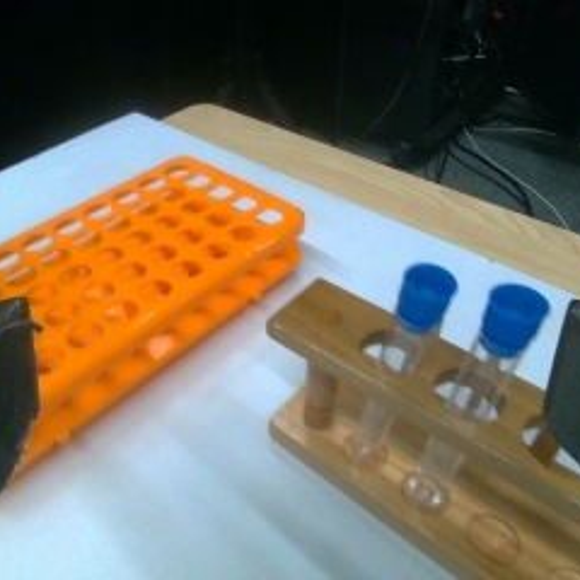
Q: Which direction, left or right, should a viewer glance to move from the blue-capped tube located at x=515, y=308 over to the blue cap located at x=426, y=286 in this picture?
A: left
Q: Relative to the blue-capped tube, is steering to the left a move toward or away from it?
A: away from
